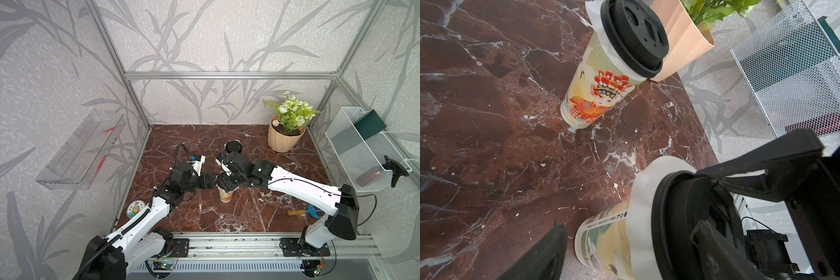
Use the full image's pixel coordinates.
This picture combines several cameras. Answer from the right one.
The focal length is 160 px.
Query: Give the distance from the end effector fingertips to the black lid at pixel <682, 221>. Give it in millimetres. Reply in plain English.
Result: Distance from the fingertips to the black lid at pixel <682, 221>: 31 millimeters.
